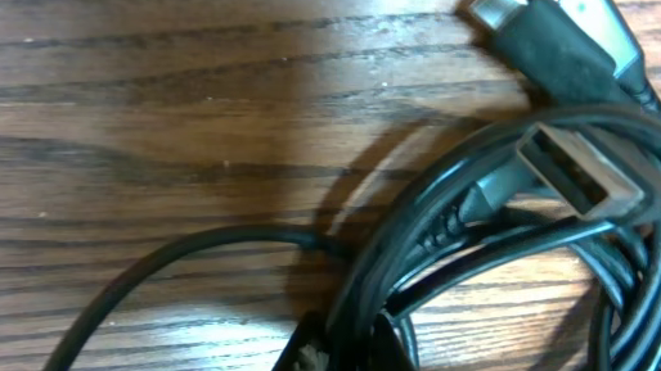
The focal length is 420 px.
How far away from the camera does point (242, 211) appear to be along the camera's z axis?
0.282ft

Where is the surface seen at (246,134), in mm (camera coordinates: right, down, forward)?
(-16, -10, 81)

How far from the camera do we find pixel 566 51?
7.5cm

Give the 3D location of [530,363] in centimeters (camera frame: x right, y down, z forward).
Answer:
(5.7, 5.1, 11.5)

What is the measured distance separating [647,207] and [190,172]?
8.3cm

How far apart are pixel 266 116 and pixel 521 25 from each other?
0.051 metres

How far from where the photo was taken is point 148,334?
0.092 meters

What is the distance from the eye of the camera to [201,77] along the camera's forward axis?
3.00 inches

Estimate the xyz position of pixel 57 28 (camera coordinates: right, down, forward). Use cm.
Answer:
(-4.5, -2.6, 7.1)

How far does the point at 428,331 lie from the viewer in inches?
4.13

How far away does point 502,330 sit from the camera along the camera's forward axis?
4.28 inches

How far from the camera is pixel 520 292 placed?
0.345ft

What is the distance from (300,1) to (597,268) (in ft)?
0.297

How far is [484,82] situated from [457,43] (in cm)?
1.0

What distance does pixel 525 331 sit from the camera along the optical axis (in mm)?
110

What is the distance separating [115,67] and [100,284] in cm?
4.3

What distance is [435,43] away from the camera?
0.264ft

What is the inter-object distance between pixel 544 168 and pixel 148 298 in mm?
83
